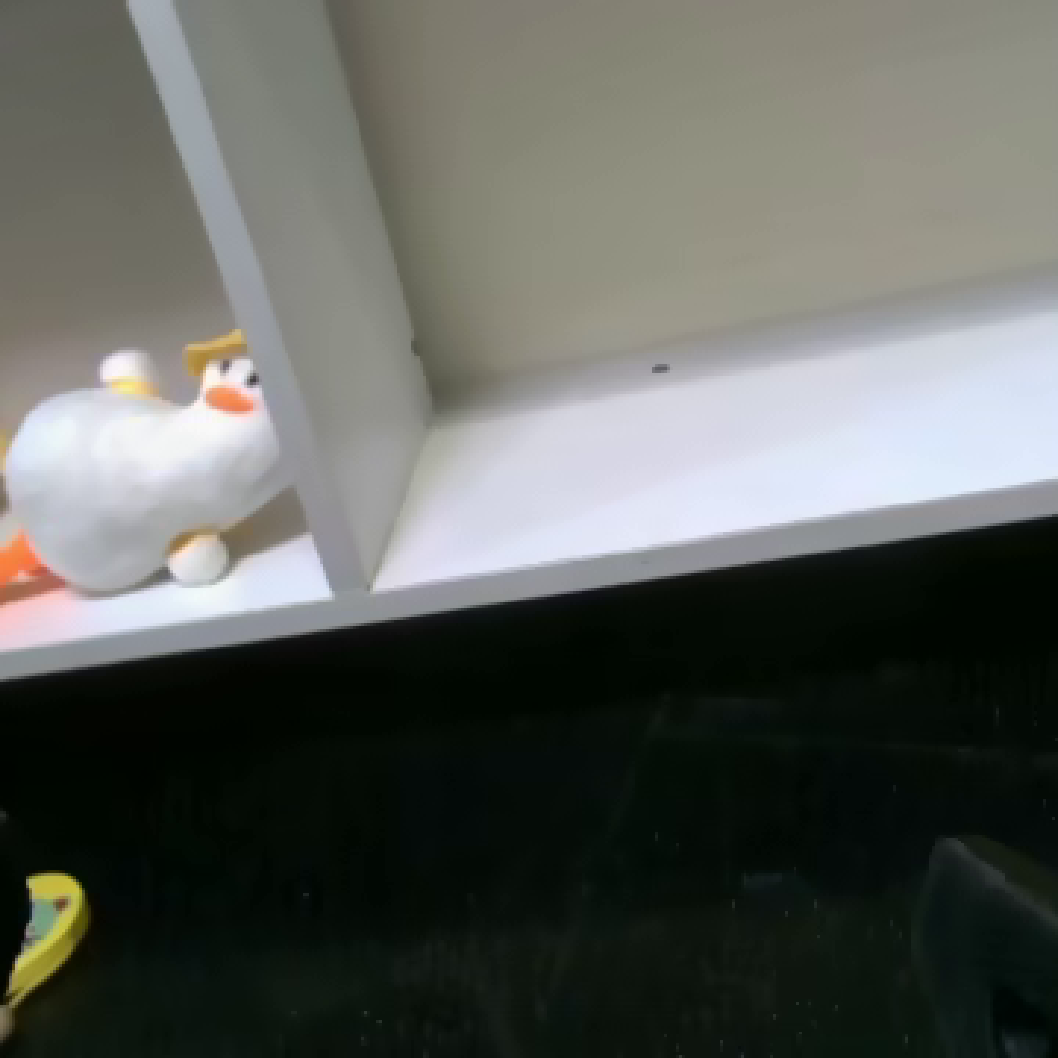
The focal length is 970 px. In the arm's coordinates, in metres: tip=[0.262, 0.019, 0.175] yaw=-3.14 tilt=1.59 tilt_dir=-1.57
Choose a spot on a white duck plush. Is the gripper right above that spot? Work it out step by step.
White duck plush: pixel (145, 471)
Spot straight below the gripper: below the picture
Offset right in the picture ≈ -0.136 m
Offset up in the picture ≈ 0.236 m
Picture right, in the arm's axes = (cos(yaw), sin(yaw)) = (cos(-3.14), sin(-3.14)) = (-1.000, -0.002)
Picture up, in the arm's axes = (-sin(yaw), cos(yaw)) = (0.002, -1.000)
Move = offset right * picture right + offset up * picture up = -0.136 * (-1.000, -0.002) + 0.236 * (0.002, -1.000) = (0.136, -0.236) m
Goal = tip + move = (0.262, 0.019) + (0.136, -0.236) = (0.398, -0.217) m
Length of the move = sqrt(0.136^2 + (-0.236)^2) = 0.272 m
Lined up (within 0.02 m)? 0.272 >= 0.02, so no
